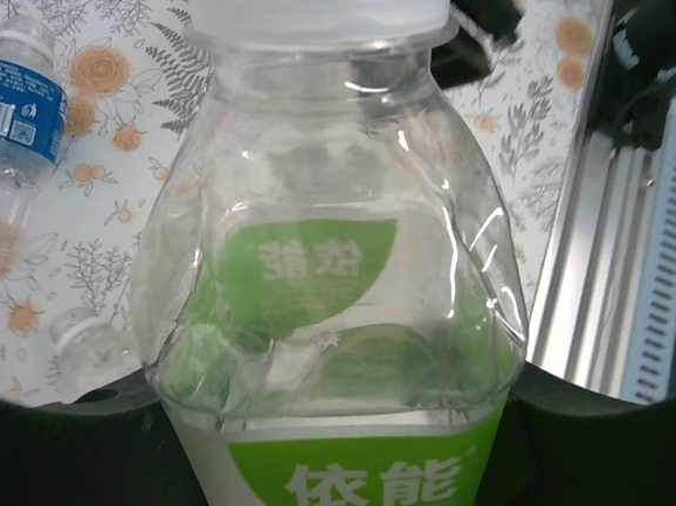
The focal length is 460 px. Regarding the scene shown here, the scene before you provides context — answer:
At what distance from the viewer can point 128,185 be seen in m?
0.32

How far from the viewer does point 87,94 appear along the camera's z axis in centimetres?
33.2

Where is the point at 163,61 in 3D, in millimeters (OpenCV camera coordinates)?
(-133, -146, 347)

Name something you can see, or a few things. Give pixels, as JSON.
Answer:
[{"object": "green-label bottle", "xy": [347, 323]}]

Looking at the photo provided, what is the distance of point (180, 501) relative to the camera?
2.44 inches

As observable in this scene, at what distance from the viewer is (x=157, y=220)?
1.042 feet

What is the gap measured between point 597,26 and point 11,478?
53.4cm

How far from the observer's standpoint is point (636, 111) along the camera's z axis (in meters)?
0.40

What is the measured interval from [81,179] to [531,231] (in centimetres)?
34.3

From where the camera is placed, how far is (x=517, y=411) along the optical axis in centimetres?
3.9

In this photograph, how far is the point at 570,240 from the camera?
0.38 m

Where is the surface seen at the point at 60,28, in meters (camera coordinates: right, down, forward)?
(-0.206, -0.166, 0.338)

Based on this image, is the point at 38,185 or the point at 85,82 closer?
the point at 38,185

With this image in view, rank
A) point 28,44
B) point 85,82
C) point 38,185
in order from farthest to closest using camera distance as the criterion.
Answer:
point 85,82 → point 38,185 → point 28,44

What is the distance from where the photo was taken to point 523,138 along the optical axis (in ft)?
1.28

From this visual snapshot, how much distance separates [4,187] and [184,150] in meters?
0.12

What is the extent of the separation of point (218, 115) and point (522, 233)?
25.5 centimetres

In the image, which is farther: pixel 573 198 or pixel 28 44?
pixel 573 198
